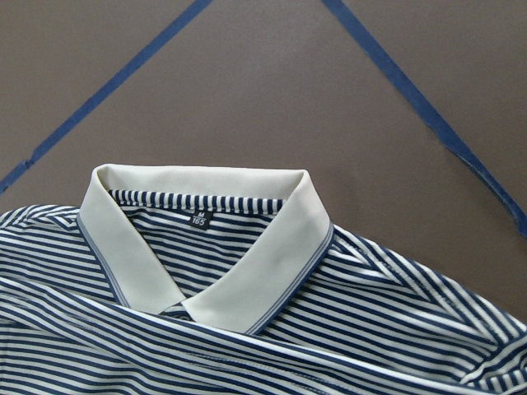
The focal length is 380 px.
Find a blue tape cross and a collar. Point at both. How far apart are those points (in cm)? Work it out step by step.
Blue tape cross: pixel (445, 133), depth ≈ 23.4 cm
Collar: pixel (240, 304), depth ≈ 24.0 cm
Difference across the image ≈ 16.6 cm
Depth difference = 24.0 - 23.4 = 0.6 cm
Straight-line distance = √(difference across the image² + depth difference²) = √(16.6² + 0.6²) = 16.6 cm
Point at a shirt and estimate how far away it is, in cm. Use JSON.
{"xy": [191, 280], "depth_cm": 26.3}
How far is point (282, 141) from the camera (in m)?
0.262
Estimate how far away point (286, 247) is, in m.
0.235
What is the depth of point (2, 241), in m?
0.307
